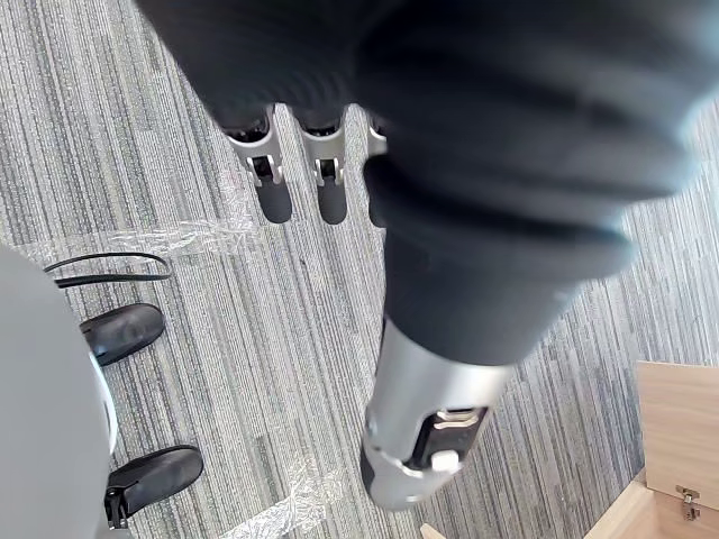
So how far away from us is the point at (174, 385) in this picture? [metres]
~0.547 meters
The point at (157, 73) or the point at (97, 331): which one is nearer the camera?
The point at (97, 331)
Verify: the point at (607, 341) has smaller depth from the camera than the point at (574, 225).
Nope
